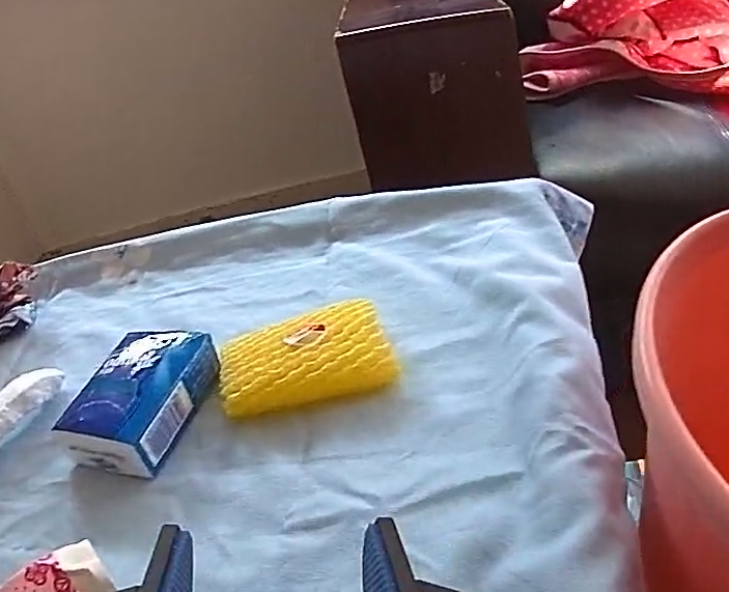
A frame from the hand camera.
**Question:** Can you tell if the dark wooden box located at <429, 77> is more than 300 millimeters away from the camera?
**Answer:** yes

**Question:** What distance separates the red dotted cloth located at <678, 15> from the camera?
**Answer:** 776 millimeters

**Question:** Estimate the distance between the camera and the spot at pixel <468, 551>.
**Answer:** 196 millimeters

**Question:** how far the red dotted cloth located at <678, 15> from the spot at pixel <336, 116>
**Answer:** 773 millimeters

